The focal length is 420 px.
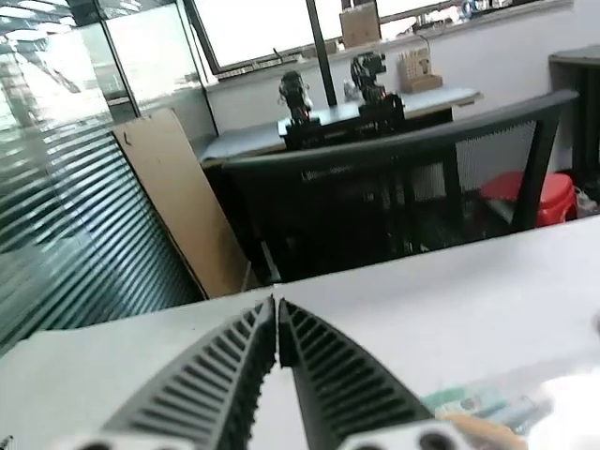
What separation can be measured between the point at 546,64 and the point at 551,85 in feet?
0.392

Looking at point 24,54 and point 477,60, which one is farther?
point 477,60

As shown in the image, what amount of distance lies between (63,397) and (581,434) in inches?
22.48

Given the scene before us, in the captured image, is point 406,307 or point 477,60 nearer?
point 406,307

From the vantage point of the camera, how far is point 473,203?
66.4 cm

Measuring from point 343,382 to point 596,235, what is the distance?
0.587 m

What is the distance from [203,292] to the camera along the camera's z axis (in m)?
1.612

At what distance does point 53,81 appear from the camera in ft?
3.660

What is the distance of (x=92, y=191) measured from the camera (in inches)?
45.14

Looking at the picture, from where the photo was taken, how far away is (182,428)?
0.082m

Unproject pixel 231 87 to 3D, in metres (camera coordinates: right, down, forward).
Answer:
(-0.403, -0.804, 2.475)

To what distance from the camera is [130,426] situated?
8.3 centimetres

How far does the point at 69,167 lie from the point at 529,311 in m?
1.071

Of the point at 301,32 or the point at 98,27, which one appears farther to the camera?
the point at 301,32

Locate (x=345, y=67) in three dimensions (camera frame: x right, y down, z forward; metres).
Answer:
(0.247, -0.859, 2.314)

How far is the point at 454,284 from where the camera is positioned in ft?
1.740

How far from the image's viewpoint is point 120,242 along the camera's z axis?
1209 millimetres

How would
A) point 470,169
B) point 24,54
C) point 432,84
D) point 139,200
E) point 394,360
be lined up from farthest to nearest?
point 432,84
point 139,200
point 24,54
point 470,169
point 394,360

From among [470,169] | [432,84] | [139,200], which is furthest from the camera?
[432,84]

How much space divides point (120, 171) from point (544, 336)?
1.230 meters

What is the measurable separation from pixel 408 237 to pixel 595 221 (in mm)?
257

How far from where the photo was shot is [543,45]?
2218 mm

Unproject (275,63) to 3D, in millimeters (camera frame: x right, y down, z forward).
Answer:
(-142, -925, 2421)
